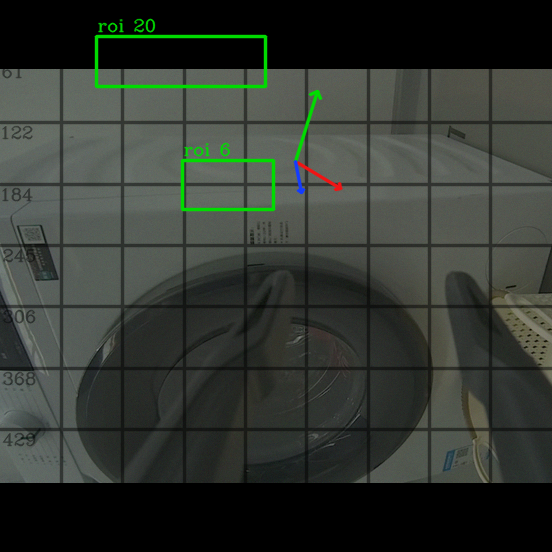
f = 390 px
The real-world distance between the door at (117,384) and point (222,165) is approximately 0.29 metres.
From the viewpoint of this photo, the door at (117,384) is 0.49 metres away.
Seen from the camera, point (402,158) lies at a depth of 0.51 metres.
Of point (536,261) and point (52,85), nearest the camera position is point (536,261).
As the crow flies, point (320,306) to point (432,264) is 0.15 metres.
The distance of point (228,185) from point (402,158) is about 0.24 metres.
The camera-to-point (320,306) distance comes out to 0.46 metres.
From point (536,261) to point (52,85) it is 0.97 metres.
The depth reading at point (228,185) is 0.46 metres.
